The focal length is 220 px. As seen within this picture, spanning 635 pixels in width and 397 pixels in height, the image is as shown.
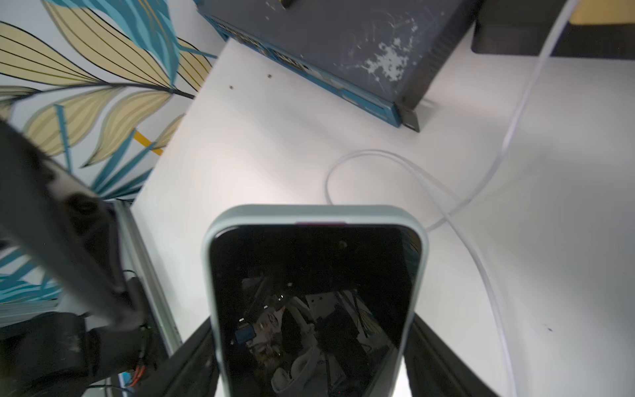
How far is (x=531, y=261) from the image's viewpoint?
0.17 meters

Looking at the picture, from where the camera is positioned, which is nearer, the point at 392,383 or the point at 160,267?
the point at 392,383

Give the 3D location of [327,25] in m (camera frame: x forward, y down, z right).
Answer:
(0.250, -0.177, 0.017)

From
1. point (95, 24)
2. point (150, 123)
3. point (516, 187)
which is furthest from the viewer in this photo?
point (150, 123)

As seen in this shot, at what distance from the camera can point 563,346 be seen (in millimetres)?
149

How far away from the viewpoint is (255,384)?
3.16 inches

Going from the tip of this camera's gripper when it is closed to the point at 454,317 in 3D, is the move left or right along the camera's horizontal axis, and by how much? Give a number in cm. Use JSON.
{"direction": "right", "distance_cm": 11.4}

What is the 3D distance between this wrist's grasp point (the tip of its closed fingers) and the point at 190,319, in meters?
0.30

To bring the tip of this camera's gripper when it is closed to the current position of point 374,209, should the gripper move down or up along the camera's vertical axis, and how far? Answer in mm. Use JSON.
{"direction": "up", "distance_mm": 46}

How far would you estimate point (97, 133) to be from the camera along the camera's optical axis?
432mm

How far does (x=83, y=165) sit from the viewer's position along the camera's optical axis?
0.45 metres

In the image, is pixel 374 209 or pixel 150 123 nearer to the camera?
pixel 374 209

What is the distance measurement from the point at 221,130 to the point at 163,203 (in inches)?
6.81

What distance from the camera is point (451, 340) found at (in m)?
0.18

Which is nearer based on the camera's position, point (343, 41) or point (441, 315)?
point (441, 315)

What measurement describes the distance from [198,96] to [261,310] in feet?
1.50

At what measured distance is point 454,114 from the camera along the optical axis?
21.1cm

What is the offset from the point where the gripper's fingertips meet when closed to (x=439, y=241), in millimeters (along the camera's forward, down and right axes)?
(100, -13, 111)

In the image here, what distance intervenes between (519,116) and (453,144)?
49 mm

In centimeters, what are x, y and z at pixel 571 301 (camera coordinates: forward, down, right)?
(15.2, 6.7, 17.7)

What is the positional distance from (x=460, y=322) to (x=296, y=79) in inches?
12.50

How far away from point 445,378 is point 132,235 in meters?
0.55

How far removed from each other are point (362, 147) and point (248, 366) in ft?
0.72

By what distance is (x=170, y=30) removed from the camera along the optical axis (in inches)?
16.65

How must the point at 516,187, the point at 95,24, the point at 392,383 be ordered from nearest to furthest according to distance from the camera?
the point at 392,383 → the point at 516,187 → the point at 95,24

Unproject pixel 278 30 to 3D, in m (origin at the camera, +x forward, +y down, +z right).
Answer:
(0.290, -0.200, -0.044)

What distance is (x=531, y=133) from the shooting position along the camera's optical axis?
18.1 cm
